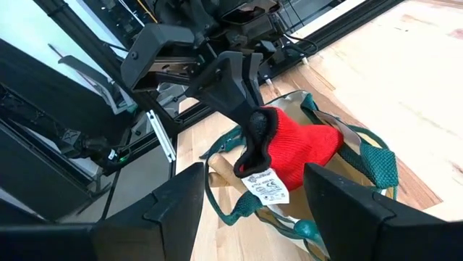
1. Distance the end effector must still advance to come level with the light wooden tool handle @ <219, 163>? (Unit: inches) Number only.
4.6
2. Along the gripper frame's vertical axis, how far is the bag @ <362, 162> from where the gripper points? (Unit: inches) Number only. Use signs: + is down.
1.3
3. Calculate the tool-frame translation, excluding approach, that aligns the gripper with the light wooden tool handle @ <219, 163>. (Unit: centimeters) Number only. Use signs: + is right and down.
[-2.8, 6.0]
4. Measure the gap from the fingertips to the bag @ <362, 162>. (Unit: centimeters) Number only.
11.6
